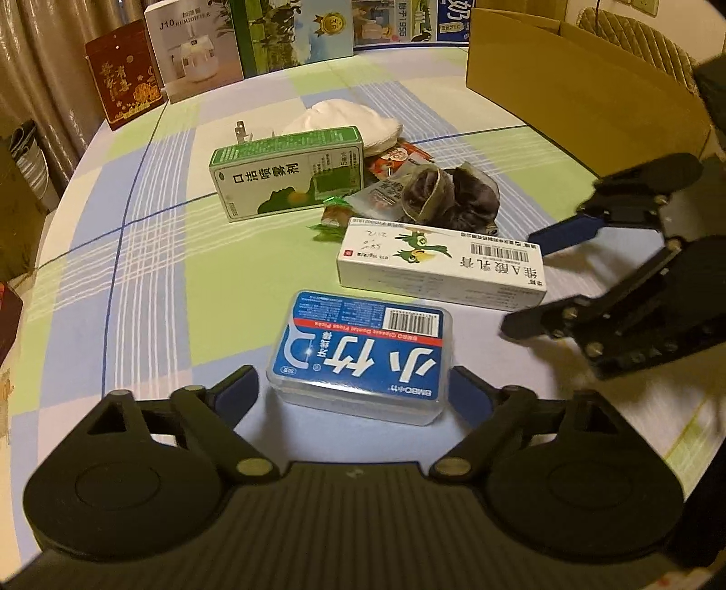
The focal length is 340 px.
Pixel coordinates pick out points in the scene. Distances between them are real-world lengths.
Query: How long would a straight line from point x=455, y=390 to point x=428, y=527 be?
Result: Close to 8.8 cm.
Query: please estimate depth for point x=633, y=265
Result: About 21.3 cm from the camera.
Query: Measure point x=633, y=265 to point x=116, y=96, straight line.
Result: roughly 69.9 cm
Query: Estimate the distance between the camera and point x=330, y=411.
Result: Its depth is about 16.6 cm.
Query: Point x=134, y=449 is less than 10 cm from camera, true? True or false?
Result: True
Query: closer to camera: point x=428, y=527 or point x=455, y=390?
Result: The closer one is point x=428, y=527.
